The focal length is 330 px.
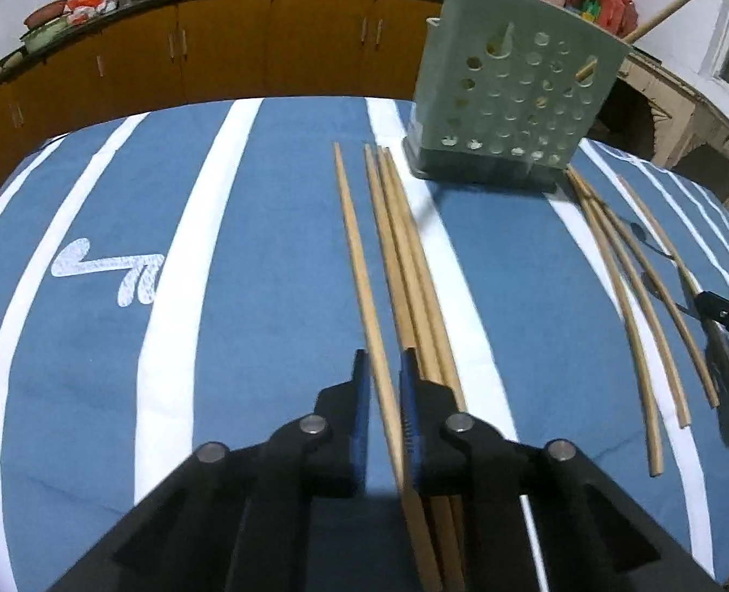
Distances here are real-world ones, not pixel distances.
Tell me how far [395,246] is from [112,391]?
16.1cm

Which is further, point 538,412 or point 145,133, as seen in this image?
point 145,133

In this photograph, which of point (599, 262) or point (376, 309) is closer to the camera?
point (376, 309)

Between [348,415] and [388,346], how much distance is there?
0.06 m

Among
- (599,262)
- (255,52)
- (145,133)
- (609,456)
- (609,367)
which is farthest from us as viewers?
(255,52)

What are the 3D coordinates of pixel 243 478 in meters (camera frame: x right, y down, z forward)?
(-0.030, 0.045, 0.069)

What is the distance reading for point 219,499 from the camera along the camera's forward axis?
0.188ft

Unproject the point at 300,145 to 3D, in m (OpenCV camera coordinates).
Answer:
(-0.051, -0.114, 0.232)

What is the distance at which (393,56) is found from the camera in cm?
106.2

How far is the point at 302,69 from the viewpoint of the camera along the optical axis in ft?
3.53

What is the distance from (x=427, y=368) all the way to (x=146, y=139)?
0.983 ft

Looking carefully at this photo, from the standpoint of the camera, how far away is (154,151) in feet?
0.72

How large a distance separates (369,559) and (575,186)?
0.31 meters

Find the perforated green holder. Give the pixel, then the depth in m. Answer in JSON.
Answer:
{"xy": [518, 87], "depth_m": 0.160}

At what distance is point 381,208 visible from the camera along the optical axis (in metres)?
0.19

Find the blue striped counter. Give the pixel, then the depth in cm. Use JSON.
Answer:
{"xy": [257, 230], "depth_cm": 17.7}

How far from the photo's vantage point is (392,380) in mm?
135

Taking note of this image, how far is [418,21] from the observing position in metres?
0.94

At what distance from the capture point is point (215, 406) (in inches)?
4.71
